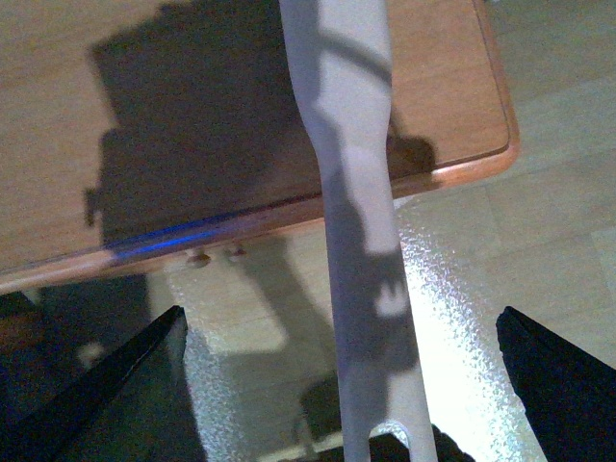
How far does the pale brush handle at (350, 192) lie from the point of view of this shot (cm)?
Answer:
13.1 cm.
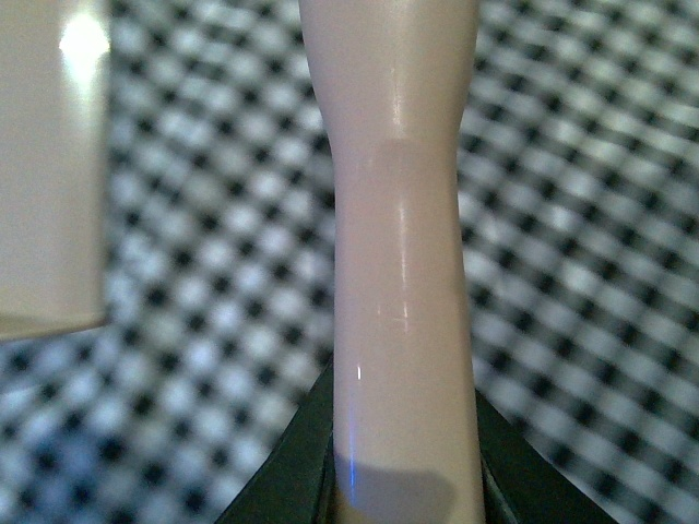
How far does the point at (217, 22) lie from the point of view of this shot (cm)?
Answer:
19.9 cm.
